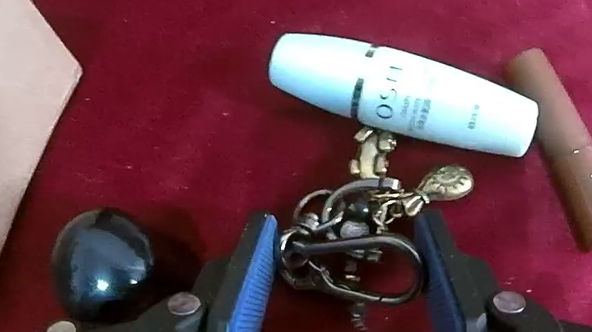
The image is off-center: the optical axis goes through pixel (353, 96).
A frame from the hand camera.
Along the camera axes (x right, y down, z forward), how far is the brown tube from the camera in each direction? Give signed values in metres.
0.072, 0.011, 0.126
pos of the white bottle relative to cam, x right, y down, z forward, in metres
0.016, -0.006, 0.129
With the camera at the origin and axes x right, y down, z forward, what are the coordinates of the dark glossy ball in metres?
-0.063, 0.040, 0.093
